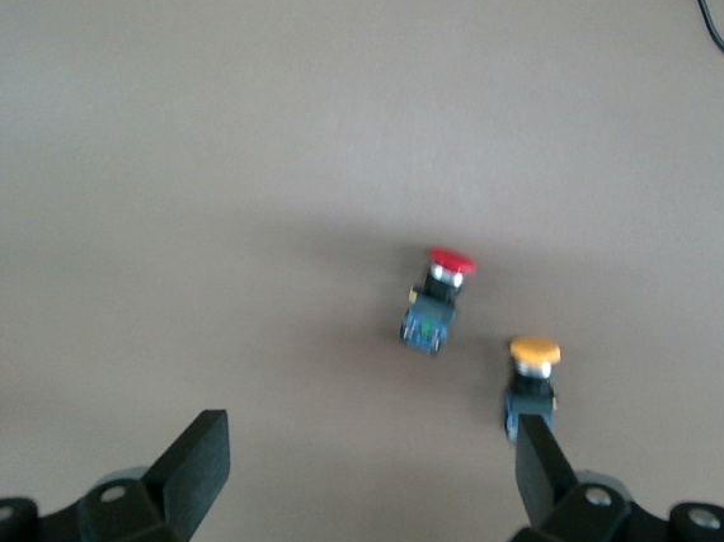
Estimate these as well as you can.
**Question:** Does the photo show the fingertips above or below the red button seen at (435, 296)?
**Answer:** below

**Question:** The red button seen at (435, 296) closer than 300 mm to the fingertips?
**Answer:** yes

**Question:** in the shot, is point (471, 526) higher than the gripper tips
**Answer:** no

